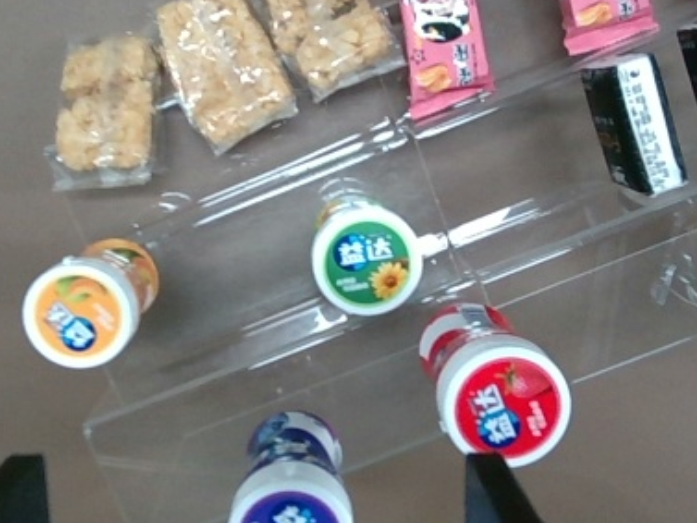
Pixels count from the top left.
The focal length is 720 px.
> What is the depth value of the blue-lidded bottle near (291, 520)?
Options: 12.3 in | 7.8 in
12.3 in
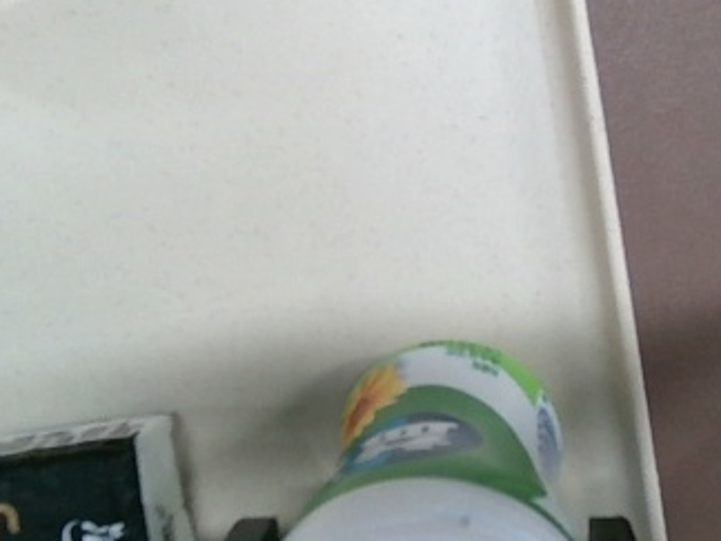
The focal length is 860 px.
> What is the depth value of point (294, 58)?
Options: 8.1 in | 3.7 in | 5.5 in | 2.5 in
8.1 in
